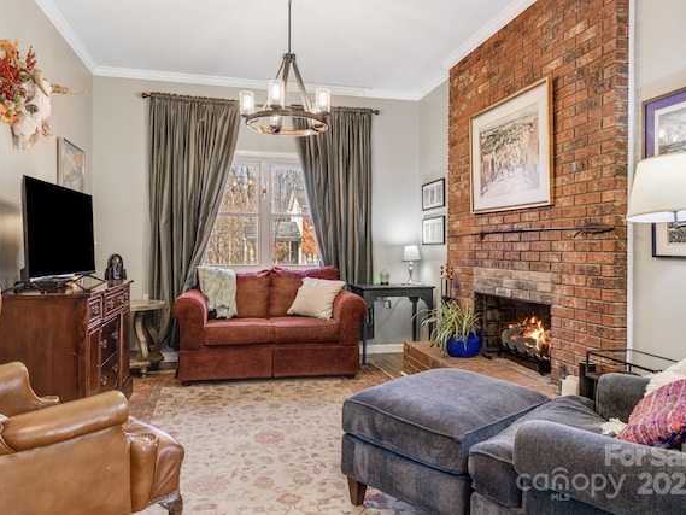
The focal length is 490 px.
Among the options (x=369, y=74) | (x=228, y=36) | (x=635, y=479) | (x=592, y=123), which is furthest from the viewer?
(x=369, y=74)

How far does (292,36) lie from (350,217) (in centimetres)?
190

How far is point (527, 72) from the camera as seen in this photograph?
3.40 m

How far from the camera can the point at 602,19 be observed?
2719 millimetres

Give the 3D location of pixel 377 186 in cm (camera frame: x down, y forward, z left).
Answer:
(-79, 539, -39)

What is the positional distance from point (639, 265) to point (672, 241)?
23cm

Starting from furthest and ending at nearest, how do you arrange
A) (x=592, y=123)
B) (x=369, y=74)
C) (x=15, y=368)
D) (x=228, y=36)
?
(x=369, y=74), (x=228, y=36), (x=592, y=123), (x=15, y=368)

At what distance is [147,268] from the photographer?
15.7ft

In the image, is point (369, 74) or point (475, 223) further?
point (369, 74)

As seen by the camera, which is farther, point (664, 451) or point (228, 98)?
point (228, 98)

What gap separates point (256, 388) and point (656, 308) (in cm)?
285

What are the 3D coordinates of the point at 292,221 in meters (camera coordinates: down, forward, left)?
(-0.39, 5.28, 0.55)

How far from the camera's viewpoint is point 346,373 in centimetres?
423

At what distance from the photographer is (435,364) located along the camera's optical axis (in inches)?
146

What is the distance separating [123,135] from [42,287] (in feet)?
7.89

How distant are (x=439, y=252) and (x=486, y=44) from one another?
198 cm

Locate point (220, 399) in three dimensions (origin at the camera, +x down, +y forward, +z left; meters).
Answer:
(1.07, 3.65, 0.92)

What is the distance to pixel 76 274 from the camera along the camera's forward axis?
3.30 meters

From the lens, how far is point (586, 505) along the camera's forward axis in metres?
1.37

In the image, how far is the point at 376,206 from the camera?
5.39 m

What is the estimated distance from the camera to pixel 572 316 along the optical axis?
116 inches

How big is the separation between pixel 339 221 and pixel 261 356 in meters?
1.74

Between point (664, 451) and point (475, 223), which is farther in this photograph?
point (475, 223)
